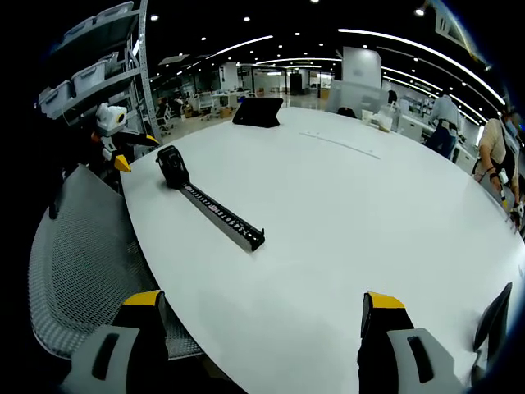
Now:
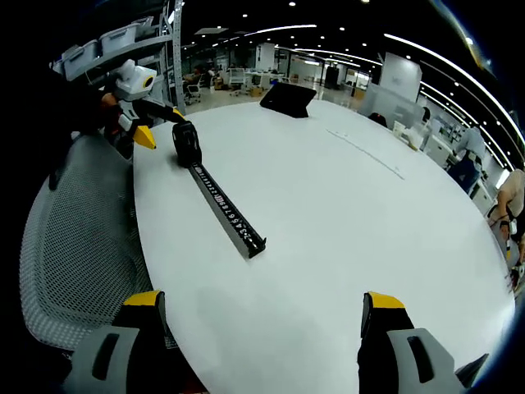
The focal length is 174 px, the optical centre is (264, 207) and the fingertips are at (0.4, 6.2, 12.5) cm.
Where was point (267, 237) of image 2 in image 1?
[263, 229]
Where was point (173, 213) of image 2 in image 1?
[172, 228]
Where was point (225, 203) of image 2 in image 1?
[220, 210]
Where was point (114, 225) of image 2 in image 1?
[115, 244]
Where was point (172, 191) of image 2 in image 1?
[166, 210]
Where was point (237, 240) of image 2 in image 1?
[237, 237]
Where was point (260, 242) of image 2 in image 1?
[259, 235]
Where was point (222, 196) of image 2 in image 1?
[216, 205]
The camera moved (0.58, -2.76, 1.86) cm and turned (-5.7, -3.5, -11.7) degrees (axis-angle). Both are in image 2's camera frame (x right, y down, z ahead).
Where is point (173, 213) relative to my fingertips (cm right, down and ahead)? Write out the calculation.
Same point in image 1: (172, 228)
Lens distortion: small
Without the rotation = (172, 228) rotated by (5.7, 3.5, 11.7) degrees = (185, 193)
Disparity in y = 193 - 213 = -20 px
Pixels from centre = 193 - 207 = -14 px
Depth = (focal length · move down - pixels from centre · move ahead) / disparity = (174 · (-2.76) - (-14) · 1.86) / (-20) = (-480.24 - (-26.04)) / (-20) = -454.2 / (-20) = 22.7 cm
Right of the camera ≈ -13.1 cm
Down from the camera ≈ 0.9 cm
Offset = (right, down, depth) - fingertips = (-13.1, 0.9, 22.7) - (0.4, 6.2, 12.5) = (-13.5, -5.3, 10.2) cm
Between the fingers? no
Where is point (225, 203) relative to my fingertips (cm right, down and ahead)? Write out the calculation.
Same point in image 1: (220, 210)
Lens distortion: small
Without the rotation = (220, 210) rotated by (5.7, 3.5, 11.7) degrees = (233, 185)
Disparity in y = 185 - 203 = -18 px
Pixels from centre = 185 - 207 = -22 px
Depth = (focal length · move down - pixels from centre · move ahead) / disparity = (174 · (-2.76) - (-22) · 1.86) / (-18) = (-480.24 - (-40.92)) / (-18) = -439.32 / (-18) = 24.4 cm
Right of the camera = (x - centre x) · depth / focal length = (225 - 264) · 24.4 / 174 = -5.5 cm
Down from the camera = (y - centre y) · depth / focal length = (203 - 207) · 24.4 / 174 = -0.6 cm
Offset = (right, down, depth) - fingertips = (-5.5, -0.6, 24.4) - (0.4, 6.2, 12.5) = (-5.9, -6.8, 11.9) cm
Between the fingers? no
